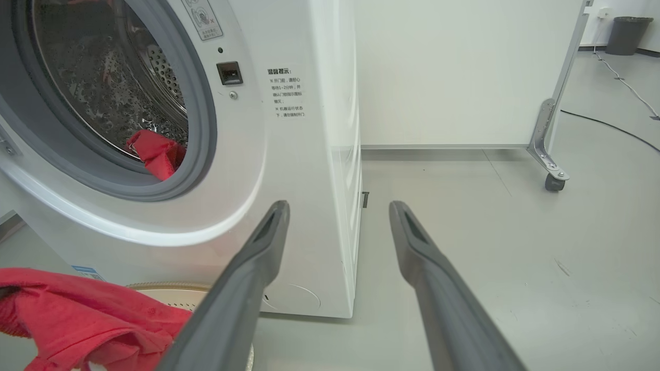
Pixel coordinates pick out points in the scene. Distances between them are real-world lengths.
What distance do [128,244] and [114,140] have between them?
0.186 metres

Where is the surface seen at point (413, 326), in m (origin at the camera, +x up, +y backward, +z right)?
(-0.273, -0.481, 0.162)

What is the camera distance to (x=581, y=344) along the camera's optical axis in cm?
41.8

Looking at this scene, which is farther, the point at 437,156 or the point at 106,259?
the point at 437,156

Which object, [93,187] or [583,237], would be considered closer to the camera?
[93,187]

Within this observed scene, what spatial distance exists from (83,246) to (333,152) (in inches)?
19.49

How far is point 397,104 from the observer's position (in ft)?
2.749

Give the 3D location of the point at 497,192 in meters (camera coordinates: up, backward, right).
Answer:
(-0.021, -0.794, 0.515)

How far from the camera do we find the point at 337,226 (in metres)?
0.340

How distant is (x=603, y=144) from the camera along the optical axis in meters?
0.959

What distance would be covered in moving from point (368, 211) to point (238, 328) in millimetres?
729

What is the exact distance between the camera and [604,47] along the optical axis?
7.016 ft

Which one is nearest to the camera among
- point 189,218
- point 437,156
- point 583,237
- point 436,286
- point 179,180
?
point 436,286

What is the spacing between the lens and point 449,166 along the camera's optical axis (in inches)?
36.93

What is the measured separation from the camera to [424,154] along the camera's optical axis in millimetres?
1023

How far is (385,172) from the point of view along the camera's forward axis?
0.948 meters

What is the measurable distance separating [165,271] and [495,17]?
3.138 ft

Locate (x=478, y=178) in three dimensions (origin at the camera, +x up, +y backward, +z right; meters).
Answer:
(0.024, -0.862, 0.495)

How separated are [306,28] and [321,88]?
1.92 inches

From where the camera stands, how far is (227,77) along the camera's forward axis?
0.864ft

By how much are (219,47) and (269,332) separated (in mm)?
493

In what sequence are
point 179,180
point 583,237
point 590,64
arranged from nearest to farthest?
point 179,180, point 583,237, point 590,64

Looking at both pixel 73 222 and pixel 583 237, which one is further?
pixel 583 237
